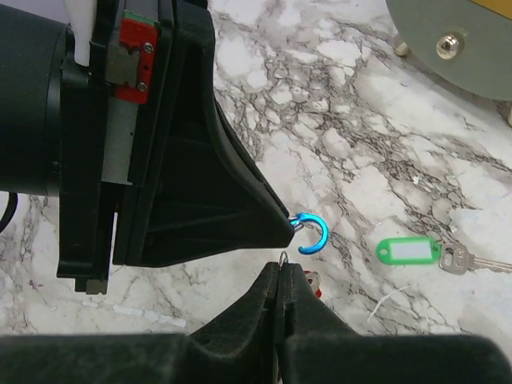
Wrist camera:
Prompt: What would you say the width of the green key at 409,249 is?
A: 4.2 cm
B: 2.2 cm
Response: B: 2.2 cm

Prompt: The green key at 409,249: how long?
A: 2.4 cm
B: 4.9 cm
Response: B: 4.9 cm

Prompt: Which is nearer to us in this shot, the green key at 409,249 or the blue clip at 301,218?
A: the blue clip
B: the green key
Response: A: the blue clip

